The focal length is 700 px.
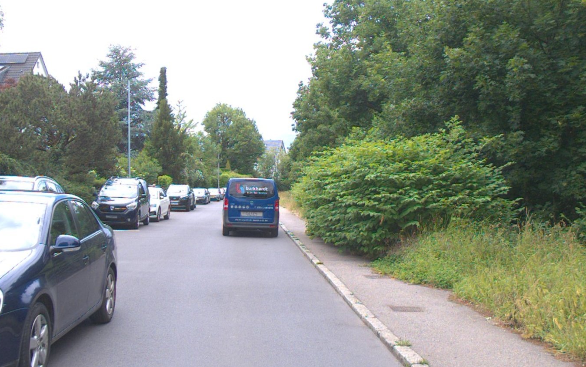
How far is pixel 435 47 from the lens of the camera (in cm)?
1858

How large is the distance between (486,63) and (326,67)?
12.3 m

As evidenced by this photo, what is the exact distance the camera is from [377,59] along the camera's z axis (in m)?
26.6

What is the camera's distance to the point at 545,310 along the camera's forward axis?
7218 millimetres

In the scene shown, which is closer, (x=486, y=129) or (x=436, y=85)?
(x=486, y=129)

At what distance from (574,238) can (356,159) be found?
4.87 metres

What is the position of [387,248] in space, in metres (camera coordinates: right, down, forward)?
(1.91, 1.25, 14.23)

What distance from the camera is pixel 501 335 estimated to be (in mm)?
7327

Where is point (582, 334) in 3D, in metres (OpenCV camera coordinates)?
(2.58, 1.29, 6.37)

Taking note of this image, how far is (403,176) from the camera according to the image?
46.2 ft

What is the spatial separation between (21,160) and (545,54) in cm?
1855

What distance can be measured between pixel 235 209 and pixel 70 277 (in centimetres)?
1593

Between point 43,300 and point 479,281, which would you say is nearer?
point 43,300

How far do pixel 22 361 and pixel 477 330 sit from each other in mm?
4695

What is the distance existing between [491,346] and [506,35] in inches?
444

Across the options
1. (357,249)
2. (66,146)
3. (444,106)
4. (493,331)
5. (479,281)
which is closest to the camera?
(493,331)

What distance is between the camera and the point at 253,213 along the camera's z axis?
879 inches

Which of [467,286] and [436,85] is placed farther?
[436,85]

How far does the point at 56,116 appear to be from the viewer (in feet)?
87.0

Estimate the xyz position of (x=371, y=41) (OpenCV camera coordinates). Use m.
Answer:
(3.28, -5.64, 29.40)

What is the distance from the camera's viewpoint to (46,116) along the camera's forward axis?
28917mm

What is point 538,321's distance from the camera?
737 cm

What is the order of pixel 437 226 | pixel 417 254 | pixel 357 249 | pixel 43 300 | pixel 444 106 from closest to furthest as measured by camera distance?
pixel 43 300 < pixel 417 254 < pixel 437 226 < pixel 357 249 < pixel 444 106
